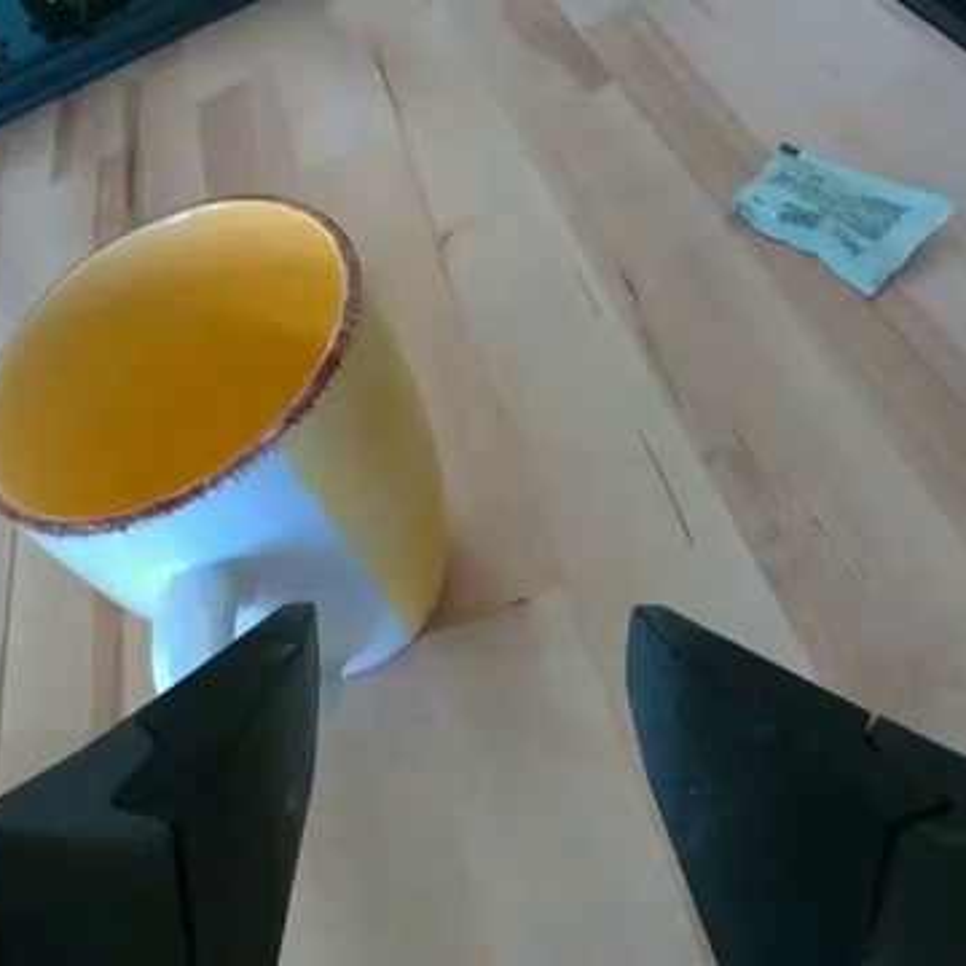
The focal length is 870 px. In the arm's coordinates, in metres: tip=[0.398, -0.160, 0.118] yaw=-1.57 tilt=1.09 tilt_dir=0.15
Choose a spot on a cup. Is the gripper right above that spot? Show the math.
Cup: at (111, 444)
Going straight down, the gripper lands at: (584, 888)
Offset right in the image ≈ -0.085 m
Offset up in the image ≈ 0.080 m
Image right, in the arm's axes = (cos(yaw), sin(yaw)) = (cos(-1.57), sin(-1.57)) = (0.001, -1.000)
Image up, in the arm's axes = (-sin(yaw), cos(yaw)) = (1.000, 0.001)
Move = offset right × image right + offset up × image up = -0.085 × (0.001, -1.000) + 0.080 × (1.000, 0.001) = (0.080, 0.085) m
Target = tip + move = (0.398, -0.160) + (0.080, 0.085) = (0.478, -0.075) m
Length of the move = √(0.080² + 0.085²) = 0.117 m
Lined up (within 0.02 m)? 0.117 ≥ 0.02, so no
